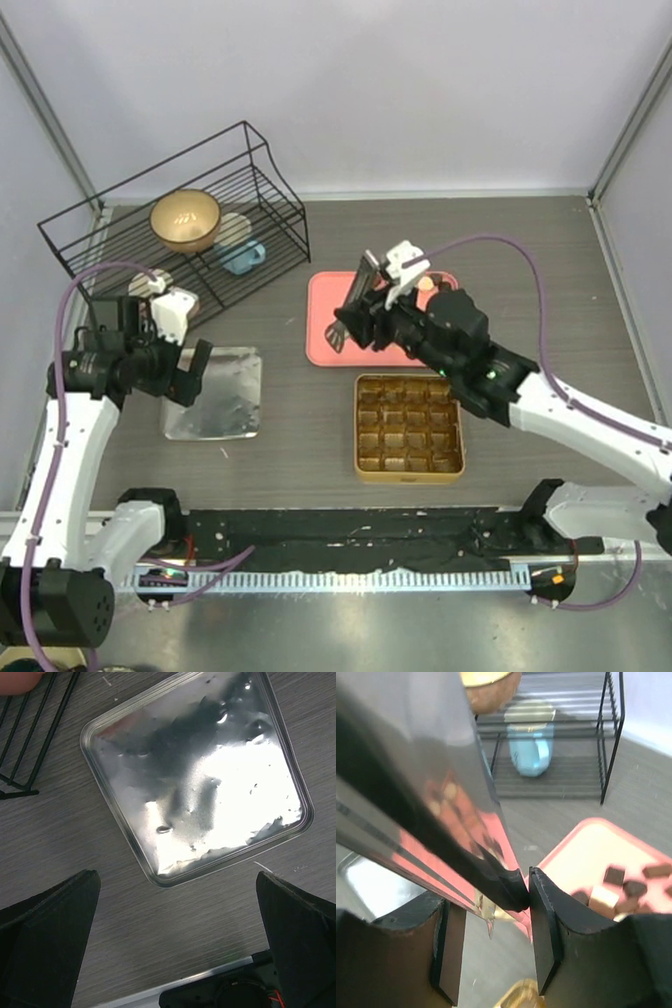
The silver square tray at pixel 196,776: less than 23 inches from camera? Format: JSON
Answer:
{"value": true}
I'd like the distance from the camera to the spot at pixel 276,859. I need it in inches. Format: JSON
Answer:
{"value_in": 11.4}
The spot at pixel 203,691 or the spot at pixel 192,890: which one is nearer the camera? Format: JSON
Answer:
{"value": "spot at pixel 203,691"}
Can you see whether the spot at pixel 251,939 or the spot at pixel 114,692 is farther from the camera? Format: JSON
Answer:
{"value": "spot at pixel 251,939"}
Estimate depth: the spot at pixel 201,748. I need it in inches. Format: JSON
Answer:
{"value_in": 10.6}
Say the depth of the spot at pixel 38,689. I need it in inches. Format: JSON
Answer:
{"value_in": 10.6}
